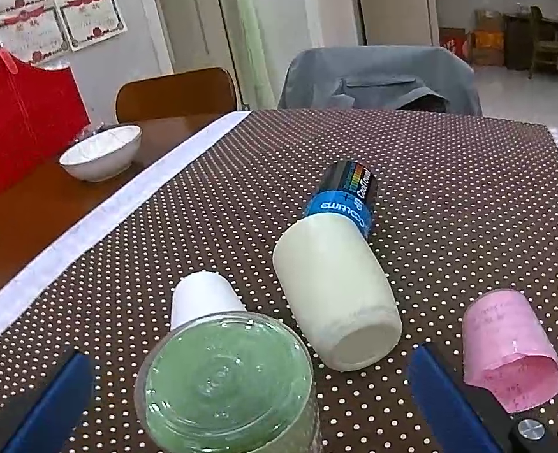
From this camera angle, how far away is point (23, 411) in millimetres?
71

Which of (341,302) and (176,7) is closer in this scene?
(341,302)

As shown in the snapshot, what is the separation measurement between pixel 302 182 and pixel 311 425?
415 mm

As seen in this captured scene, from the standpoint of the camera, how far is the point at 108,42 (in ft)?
4.09

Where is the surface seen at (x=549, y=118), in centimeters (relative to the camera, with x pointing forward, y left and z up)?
(241.3, -208.4, 83.5)

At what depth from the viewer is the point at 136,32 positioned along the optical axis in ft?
4.51

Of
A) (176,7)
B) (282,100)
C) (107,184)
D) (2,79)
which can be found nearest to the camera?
(107,184)

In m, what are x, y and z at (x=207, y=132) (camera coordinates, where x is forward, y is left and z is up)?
(0.754, 0.139, 0.186)

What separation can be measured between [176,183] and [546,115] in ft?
9.97

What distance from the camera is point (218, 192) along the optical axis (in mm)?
538

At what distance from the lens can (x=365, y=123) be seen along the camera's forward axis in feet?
2.19

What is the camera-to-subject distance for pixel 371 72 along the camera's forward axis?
0.92m

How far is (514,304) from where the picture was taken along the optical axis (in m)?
0.23

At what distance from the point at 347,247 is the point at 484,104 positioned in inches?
122.98

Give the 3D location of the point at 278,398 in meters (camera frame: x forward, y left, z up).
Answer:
(0.122, 0.000, -0.057)

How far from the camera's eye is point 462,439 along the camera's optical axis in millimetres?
76

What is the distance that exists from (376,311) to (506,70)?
14.978ft

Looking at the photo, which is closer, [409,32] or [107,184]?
[107,184]

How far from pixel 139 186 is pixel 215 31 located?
2.00 m

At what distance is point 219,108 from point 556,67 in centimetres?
420.7

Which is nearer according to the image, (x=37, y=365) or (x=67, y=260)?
(x=37, y=365)

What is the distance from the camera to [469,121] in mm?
625

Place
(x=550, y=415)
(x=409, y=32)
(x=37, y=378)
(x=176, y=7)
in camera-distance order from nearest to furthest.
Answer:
(x=550, y=415) < (x=37, y=378) < (x=176, y=7) < (x=409, y=32)
